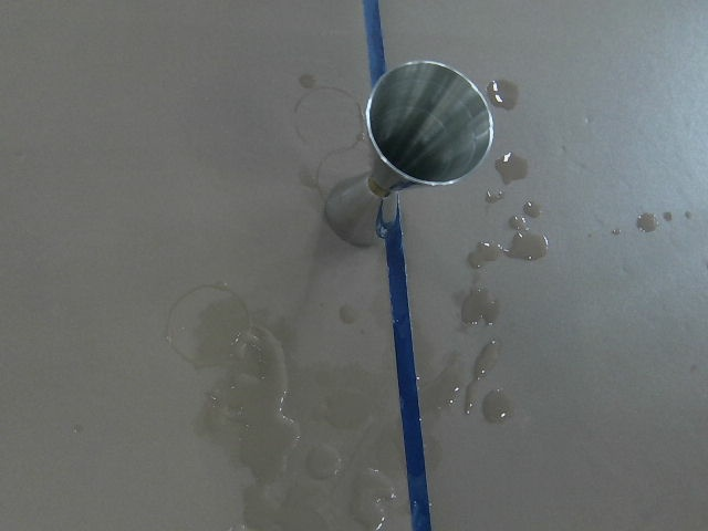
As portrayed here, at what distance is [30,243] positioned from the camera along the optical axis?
0.854 ft

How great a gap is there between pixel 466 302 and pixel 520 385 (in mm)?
57

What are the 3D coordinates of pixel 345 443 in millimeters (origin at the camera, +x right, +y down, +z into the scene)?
(-5, 93, 273)

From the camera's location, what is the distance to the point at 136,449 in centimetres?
25.3

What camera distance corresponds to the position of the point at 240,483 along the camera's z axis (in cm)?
26.0

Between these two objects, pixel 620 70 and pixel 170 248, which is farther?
pixel 620 70

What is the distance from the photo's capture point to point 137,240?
271 mm

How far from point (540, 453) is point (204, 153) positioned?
254 mm

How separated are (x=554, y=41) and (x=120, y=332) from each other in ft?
1.067

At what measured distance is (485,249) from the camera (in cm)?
30.9

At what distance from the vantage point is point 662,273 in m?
0.330

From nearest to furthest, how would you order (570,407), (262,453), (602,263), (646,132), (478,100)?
(478,100), (262,453), (570,407), (602,263), (646,132)

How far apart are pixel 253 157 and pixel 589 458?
0.851 feet

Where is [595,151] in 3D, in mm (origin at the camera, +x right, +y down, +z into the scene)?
(158, -77, 336)

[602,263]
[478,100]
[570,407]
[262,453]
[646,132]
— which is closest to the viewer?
[478,100]

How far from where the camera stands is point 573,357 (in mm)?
308

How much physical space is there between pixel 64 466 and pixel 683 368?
1.161 feet

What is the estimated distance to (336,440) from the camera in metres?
0.272

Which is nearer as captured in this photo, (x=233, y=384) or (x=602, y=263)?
(x=233, y=384)

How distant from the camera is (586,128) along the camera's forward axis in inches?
13.32

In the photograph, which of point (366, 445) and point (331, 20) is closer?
point (366, 445)

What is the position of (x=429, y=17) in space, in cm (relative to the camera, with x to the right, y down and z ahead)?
(4.8, -16.1, 33.0)

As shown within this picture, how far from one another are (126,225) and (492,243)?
8.16 inches
